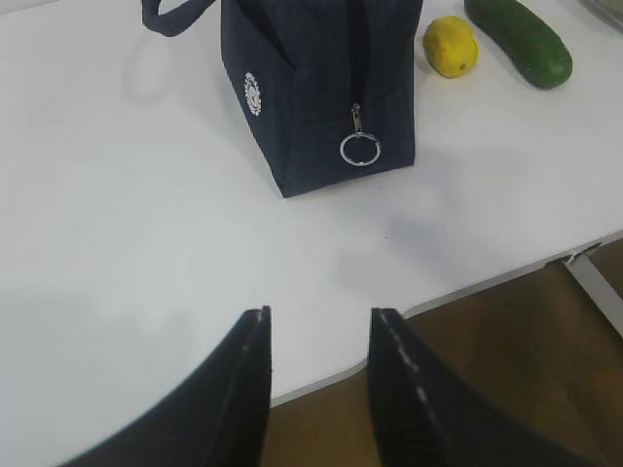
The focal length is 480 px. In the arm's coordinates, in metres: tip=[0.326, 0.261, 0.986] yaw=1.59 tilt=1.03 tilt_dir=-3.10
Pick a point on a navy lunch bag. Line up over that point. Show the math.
Navy lunch bag: at (316, 84)
Spot straight below the gripper: below the image
Gap right in the image ≈ -0.005 m
Gap up in the image ≈ 0.258 m
Image right, in the arm's axes = (cos(yaw), sin(yaw)) = (cos(1.59), sin(1.59)) = (-0.019, 1.000)
Image up, in the arm's axes = (-sin(yaw), cos(yaw)) = (-1.000, -0.019)
Move = gap right · image right + gap up · image up = -0.005 · (-0.019, 1.000) + 0.258 · (-1.000, -0.019) = (-0.258, -0.010) m
New position = tip + move = (0.326, 0.261) + (-0.258, -0.010) = (0.068, 0.251) m
Length of the move = √((-0.258)² + (-0.010)²) = 0.258 m
Lined up already (within 0.02 m)? 0.258 ≥ 0.02, so no
